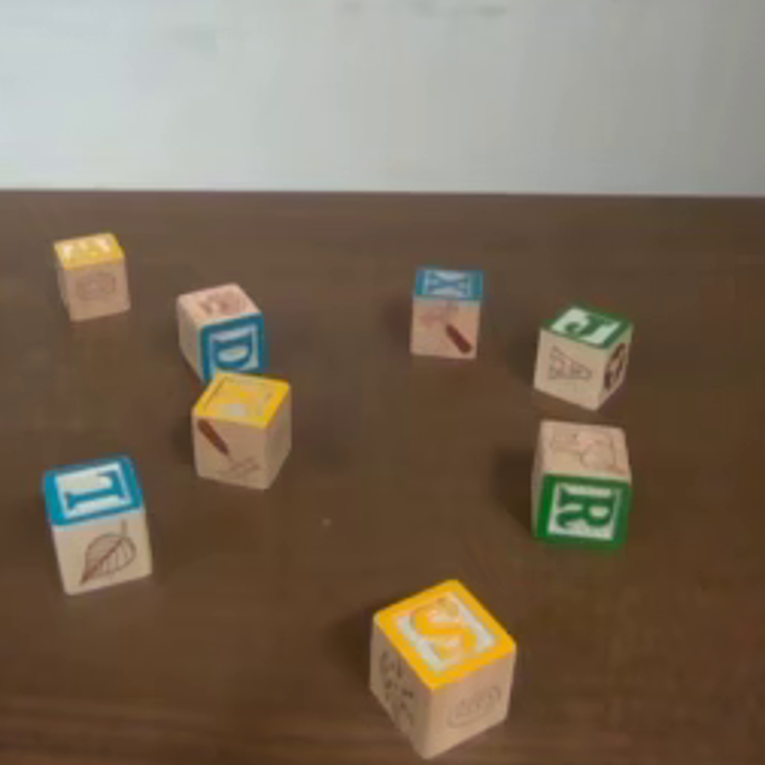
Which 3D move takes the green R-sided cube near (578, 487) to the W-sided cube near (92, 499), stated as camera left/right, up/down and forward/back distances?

left: 16.2 cm, down: 0.1 cm, back: 1.3 cm

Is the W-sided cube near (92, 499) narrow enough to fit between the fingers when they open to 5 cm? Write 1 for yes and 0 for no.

1

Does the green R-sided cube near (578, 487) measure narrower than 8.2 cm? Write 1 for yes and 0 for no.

1

